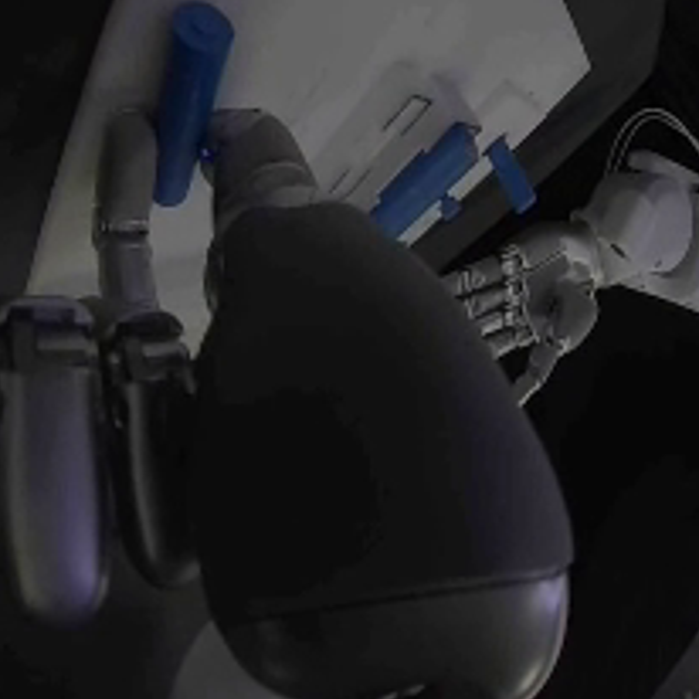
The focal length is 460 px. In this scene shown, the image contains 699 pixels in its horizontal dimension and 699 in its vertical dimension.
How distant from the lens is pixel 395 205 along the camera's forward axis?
0.244 meters

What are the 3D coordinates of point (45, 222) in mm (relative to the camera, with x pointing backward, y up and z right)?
(-122, 31, -98)

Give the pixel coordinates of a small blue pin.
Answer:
(191, 93)

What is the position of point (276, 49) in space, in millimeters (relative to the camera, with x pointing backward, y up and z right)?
(-120, 70, -18)

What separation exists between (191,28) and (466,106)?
6.77 inches

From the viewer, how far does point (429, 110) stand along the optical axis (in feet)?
0.675

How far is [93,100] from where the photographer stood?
97mm

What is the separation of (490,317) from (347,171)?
0.285 m

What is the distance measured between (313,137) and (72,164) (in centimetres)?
9.3

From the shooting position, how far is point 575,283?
1.400 ft

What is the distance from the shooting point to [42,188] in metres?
0.111

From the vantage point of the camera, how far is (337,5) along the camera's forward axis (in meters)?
0.120

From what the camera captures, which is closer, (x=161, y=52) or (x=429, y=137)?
(x=161, y=52)

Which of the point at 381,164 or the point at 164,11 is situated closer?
the point at 164,11

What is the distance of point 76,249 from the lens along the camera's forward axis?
0.140 metres

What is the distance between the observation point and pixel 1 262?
124 millimetres

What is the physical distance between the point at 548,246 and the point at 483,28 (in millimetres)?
281
